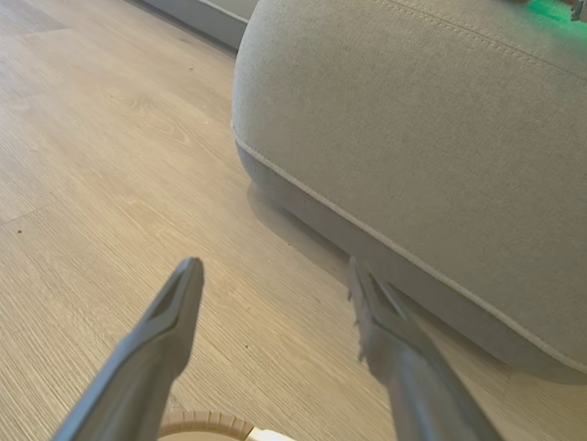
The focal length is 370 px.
<question>Report the point-to-point distance between the point at (20, 99) and the point at (414, 221). Give it in inches. Reply in plain English.</question>
<answer>The distance from the point at (20, 99) to the point at (414, 221) is 29.7in.</answer>
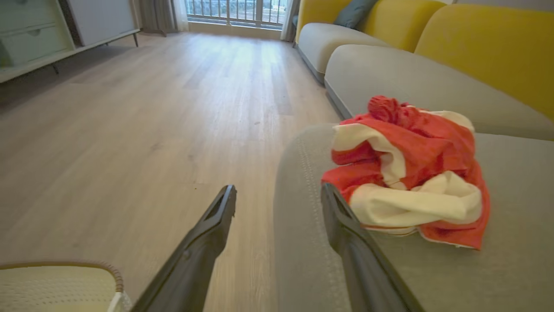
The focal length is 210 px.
<question>Report the point-to-point distance between the point at (121, 188) and the point at (101, 33). Give it in inches. Reply in plain English.</question>
<answer>The distance from the point at (121, 188) to the point at (101, 33) is 64.1in.</answer>
